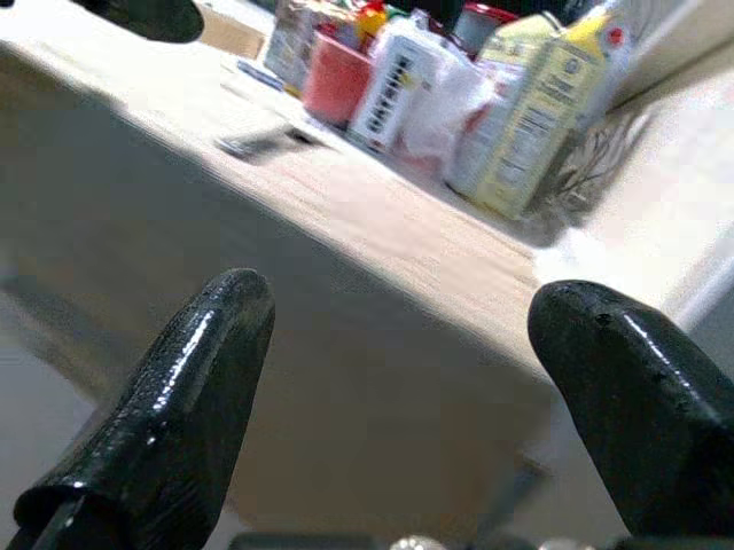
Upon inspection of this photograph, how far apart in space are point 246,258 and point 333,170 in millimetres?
142

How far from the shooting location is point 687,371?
64mm

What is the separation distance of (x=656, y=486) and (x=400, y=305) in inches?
5.44

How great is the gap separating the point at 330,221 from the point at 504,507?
0.514 ft

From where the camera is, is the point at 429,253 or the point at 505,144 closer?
the point at 429,253

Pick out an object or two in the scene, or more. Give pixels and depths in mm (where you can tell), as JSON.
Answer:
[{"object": "carton", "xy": [538, 109], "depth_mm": 487}, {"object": "clear plastic bag", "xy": [443, 109]}]

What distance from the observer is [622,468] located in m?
0.074

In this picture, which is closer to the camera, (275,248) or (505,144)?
(275,248)

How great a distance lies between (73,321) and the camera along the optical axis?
29.2cm

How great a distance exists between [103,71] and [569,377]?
1.043 feet

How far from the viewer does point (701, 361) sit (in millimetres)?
66

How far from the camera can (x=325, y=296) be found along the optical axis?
0.213 m

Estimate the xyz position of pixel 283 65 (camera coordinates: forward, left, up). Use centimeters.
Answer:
(66.5, 12.4, 29.0)

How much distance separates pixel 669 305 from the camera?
0.181 meters

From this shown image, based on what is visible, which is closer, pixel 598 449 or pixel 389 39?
pixel 598 449

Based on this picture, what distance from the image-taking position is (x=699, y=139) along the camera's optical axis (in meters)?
0.271

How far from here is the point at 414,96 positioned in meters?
0.492

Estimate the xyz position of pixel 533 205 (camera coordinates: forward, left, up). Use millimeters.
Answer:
(559, -199, 74)
